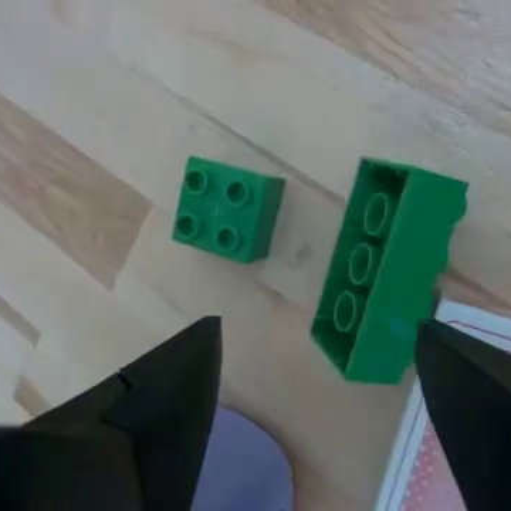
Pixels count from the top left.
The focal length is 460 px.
From the viewpoint of someone facing the lens, which side is the long brick @ (382, 270) on when compared to the small square brick @ (230, 209), right or left?
=> left
If the arm jogs its gripper a bit to the left in the camera image, does that move it away from or toward the pink-backed card @ (435, 470)?
=> away from
To look directly at the long brick @ (382, 270), should a person facing the camera head-on turn right or left?
=> left
Which way should the wrist camera pan, right or left, to bring the pink-backed card @ (435, 470) to the middle of the image?
=> right
